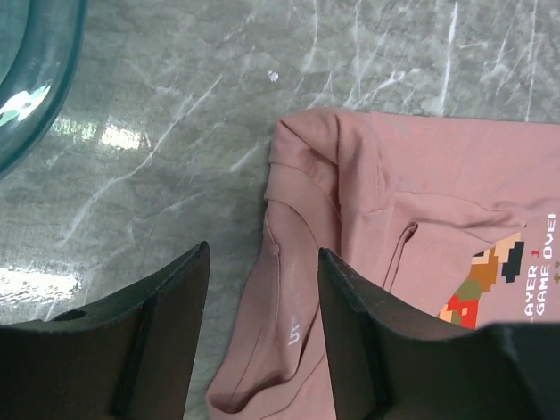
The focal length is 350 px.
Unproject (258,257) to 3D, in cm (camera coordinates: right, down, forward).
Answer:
(-1.5, 3.1, 23.2)

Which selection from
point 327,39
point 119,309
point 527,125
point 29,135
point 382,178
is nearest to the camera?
point 119,309

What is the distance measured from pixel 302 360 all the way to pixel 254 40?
21.4cm

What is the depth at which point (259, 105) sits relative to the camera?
0.727 feet

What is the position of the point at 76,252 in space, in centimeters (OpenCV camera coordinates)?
(-11.2, 2.4, 18.9)

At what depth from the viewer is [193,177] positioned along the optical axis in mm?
210

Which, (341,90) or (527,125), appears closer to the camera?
(341,90)

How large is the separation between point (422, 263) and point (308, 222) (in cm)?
10.9

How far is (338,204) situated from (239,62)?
0.112 m

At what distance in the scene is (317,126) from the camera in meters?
0.203

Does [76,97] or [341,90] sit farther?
[341,90]

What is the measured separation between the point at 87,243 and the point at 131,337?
0.141 meters

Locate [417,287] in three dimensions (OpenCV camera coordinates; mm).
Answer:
(110, 62, 278)

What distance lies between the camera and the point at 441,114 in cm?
28.4

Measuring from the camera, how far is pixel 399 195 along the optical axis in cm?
25.5

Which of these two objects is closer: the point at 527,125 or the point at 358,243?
the point at 358,243

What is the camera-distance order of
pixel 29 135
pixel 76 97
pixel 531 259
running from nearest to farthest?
pixel 29 135, pixel 76 97, pixel 531 259

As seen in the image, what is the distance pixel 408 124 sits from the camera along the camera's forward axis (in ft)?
0.855

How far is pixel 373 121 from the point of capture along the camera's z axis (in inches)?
9.77

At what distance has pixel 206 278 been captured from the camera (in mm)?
142

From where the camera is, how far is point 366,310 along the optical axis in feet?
0.265

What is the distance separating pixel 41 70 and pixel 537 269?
0.431 meters
